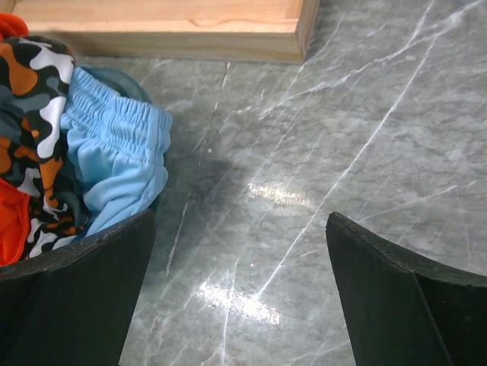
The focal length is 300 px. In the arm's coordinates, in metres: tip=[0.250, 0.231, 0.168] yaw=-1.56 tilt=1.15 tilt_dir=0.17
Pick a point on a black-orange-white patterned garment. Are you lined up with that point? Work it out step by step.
Black-orange-white patterned garment: pixel (36, 64)
Where the gripper would land if it went straight down: (300, 238)
Offset right in the image ≈ -0.212 m
Offset up in the image ≈ 0.152 m
Image right, in the arm's axes = (cos(yaw), sin(yaw)) = (cos(-1.56), sin(-1.56)) = (0.011, -1.000)
Image up, in the arm's axes = (-sin(yaw), cos(yaw)) = (1.000, 0.011)
Move = offset right * image right + offset up * image up = -0.212 * (0.011, -1.000) + 0.152 * (1.000, 0.011) = (0.150, 0.214) m
New position = tip + move = (0.250, 0.231) + (0.150, 0.214) = (0.400, 0.445) m
Distance to move = sqrt(0.150^2 + 0.214^2) = 0.261 m
Lined up (within 0.02 m)? 0.261 >= 0.02, so no
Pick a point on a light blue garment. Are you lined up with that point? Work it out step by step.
Light blue garment: pixel (117, 133)
Where the gripper would land if it went straight down: (300, 238)
Offset right in the image ≈ -0.126 m
Offset up in the image ≈ 0.079 m
Image right, in the arm's axes = (cos(yaw), sin(yaw)) = (cos(-1.56), sin(-1.56)) = (0.011, -1.000)
Image up, in the arm's axes = (-sin(yaw), cos(yaw)) = (1.000, 0.011)
Move = offset right * image right + offset up * image up = -0.126 * (0.011, -1.000) + 0.079 * (1.000, 0.011) = (0.078, 0.127) m
New position = tip + move = (0.250, 0.231) + (0.078, 0.127) = (0.328, 0.358) m
Distance to move = sqrt(0.078^2 + 0.127^2) = 0.149 m
Lined up (within 0.02 m)? 0.149 >= 0.02, so no
